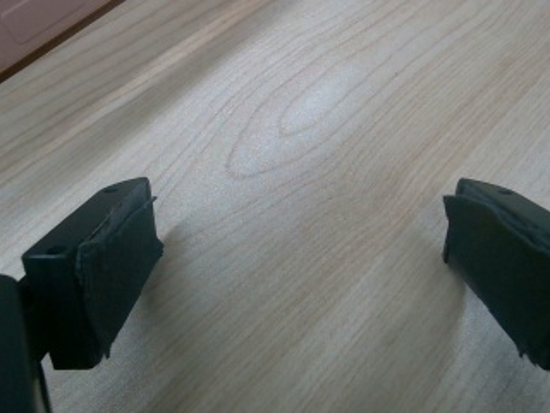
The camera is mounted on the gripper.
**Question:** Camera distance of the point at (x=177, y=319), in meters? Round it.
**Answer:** 0.10 meters

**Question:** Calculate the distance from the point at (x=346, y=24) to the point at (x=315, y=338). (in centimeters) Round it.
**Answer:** 11 centimeters

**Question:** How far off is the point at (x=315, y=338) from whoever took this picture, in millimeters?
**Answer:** 95 millimeters

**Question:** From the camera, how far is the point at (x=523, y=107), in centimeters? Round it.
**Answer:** 13 centimeters

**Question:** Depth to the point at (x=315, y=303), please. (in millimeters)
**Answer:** 99 millimeters

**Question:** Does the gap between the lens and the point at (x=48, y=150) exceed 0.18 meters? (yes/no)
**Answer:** No

